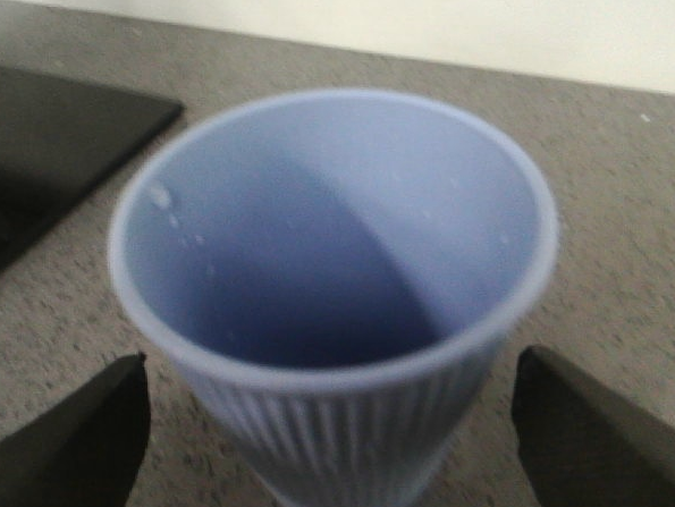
- pale blue ribbed cup pixel: (332, 263)
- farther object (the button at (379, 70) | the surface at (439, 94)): button not visible
